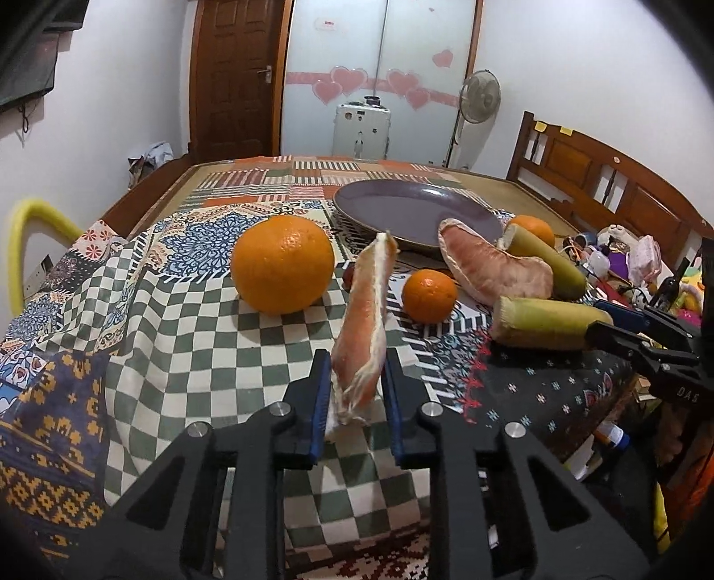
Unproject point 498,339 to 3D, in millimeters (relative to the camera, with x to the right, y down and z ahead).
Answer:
(89, 33, 156)

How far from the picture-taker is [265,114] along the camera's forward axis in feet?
6.850

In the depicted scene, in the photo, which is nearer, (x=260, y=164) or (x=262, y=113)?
(x=260, y=164)

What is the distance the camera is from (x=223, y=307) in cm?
17.5

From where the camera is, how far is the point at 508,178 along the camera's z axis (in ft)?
5.139

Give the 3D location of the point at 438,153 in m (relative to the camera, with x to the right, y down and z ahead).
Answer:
(0.708, -1.169, 2.124)

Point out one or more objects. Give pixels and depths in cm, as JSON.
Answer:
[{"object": "pomelo segment", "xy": [364, 321], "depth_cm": 10.8}]

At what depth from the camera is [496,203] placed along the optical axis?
1060mm

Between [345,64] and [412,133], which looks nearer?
[345,64]

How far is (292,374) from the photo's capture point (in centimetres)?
14.0

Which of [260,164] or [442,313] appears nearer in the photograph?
[442,313]

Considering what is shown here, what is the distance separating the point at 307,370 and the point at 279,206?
23.7 cm

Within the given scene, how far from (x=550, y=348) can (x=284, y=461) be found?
17.7 centimetres

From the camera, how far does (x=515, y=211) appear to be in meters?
1.021

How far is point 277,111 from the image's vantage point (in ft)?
5.392

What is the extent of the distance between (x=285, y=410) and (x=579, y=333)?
0.191 meters

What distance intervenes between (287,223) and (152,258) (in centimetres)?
14.0

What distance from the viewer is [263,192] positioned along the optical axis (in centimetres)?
82.1
